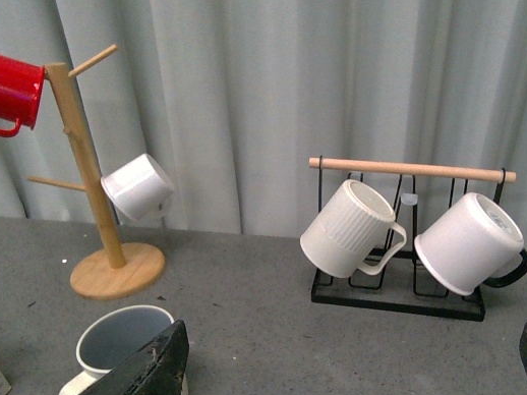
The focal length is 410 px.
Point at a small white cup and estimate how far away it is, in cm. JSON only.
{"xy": [139, 186], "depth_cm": 52.3}
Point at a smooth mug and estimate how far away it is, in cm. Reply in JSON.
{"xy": [473, 239], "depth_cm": 43.3}
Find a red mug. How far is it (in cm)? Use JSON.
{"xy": [14, 81], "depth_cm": 42.0}
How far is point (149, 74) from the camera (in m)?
0.59
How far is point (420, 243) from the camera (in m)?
0.48
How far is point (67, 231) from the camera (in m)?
0.71
